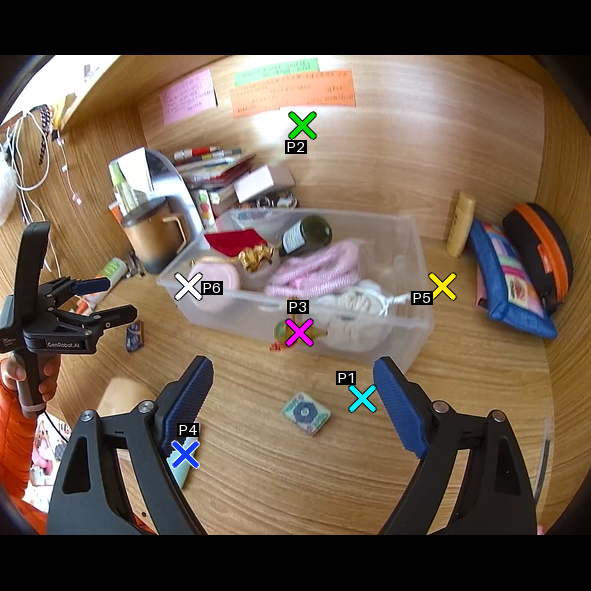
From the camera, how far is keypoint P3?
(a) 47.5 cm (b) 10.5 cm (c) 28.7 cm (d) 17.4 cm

(d) 17.4 cm

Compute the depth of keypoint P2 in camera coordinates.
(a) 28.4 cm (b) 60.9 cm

(a) 28.4 cm

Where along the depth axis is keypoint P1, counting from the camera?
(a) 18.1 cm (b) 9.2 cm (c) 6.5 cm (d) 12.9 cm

(a) 18.1 cm

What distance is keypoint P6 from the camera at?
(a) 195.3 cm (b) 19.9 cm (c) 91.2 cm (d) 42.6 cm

(b) 19.9 cm

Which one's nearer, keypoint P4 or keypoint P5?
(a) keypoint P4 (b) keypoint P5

(a) keypoint P4

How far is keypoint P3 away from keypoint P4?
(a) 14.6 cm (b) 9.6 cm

(a) 14.6 cm

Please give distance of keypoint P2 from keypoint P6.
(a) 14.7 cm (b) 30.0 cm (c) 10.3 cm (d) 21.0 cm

(b) 30.0 cm

